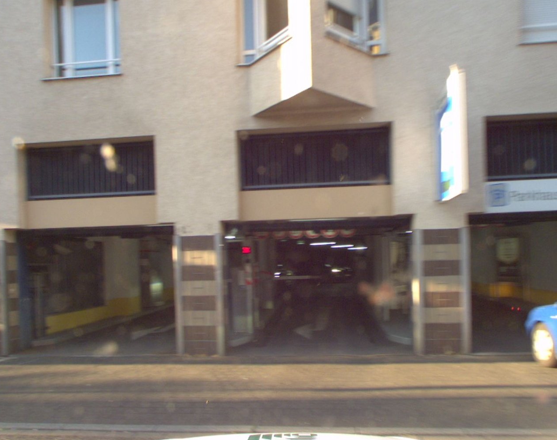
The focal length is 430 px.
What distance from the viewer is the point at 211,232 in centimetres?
729

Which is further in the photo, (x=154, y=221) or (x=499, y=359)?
(x=154, y=221)

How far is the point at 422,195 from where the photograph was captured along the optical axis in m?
7.02

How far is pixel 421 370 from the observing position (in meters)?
5.80

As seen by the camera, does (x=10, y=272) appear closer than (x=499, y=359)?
No

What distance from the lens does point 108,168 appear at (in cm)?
777

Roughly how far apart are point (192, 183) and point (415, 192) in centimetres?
370

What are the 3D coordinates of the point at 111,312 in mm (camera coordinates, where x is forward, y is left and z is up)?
(11887, 4752, -2622)

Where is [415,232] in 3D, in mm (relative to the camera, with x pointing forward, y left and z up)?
(6938, -2209, -224)

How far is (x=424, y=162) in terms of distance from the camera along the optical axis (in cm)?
706

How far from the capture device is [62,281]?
11.9m

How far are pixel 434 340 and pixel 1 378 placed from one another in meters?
6.65

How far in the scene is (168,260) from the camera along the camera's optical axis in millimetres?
16633

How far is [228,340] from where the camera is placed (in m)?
7.41

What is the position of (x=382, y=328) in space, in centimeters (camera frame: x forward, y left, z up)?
(858, -215, -222)

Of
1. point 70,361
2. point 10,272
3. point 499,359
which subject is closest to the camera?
point 499,359

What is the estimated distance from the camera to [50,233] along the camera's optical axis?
8077 millimetres

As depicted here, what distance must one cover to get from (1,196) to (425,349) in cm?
784

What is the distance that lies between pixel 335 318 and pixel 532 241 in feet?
19.4

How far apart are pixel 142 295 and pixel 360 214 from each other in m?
9.56

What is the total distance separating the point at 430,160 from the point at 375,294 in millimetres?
8119

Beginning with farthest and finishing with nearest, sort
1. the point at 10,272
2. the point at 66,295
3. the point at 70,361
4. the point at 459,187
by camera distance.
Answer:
the point at 66,295, the point at 10,272, the point at 70,361, the point at 459,187

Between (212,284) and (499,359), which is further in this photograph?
(212,284)
